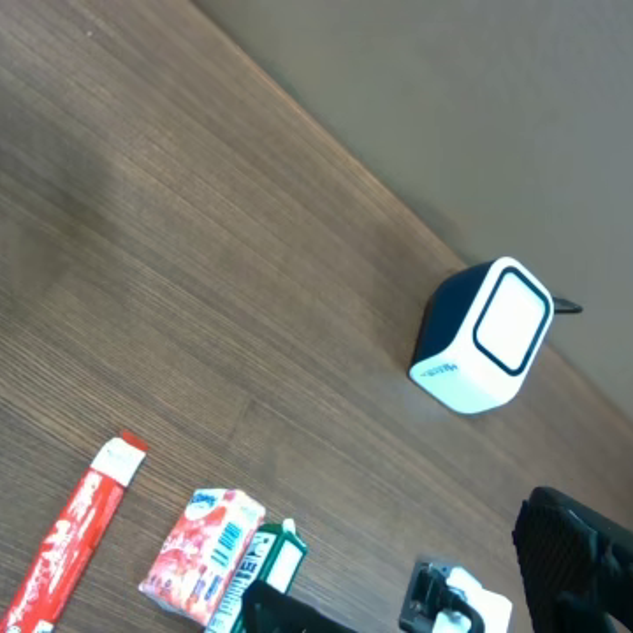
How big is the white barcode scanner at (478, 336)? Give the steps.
Actual span ≈ 13.8 cm
Endpoints: (434, 394), (529, 273)
Apparent span = √((529 − 434)² + (394 − 273)²) = 154 px
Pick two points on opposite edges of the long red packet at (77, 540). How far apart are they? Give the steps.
Actual span ≈ 2.7 cm
Endpoints: (54, 527), (94, 549)
Apparent span = √((94 − 54)² + (549 − 527)²) = 46 px
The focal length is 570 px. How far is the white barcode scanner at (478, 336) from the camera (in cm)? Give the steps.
Distance from the camera = focal length × actual span ÷ apparent span = 570 × 13.8 ÷ 154 = 51.1 cm
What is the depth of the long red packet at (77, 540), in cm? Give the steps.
Distance from the camera = focal length × actual span ÷ apparent span = 570 × 2.7 ÷ 46 = 33.5 cm
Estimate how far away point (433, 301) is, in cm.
55.6
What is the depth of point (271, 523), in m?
0.394
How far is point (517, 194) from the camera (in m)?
0.533
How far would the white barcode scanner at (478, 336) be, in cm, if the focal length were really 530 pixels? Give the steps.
Distance from the camera = focal length × actual span ÷ apparent span = 530 × 13.8 ÷ 154 = 47.5 cm
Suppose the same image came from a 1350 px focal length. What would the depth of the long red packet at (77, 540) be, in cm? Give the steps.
Distance from the camera = focal length × actual span ÷ apparent span = 1350 × 2.7 ÷ 46 = 79.2 cm
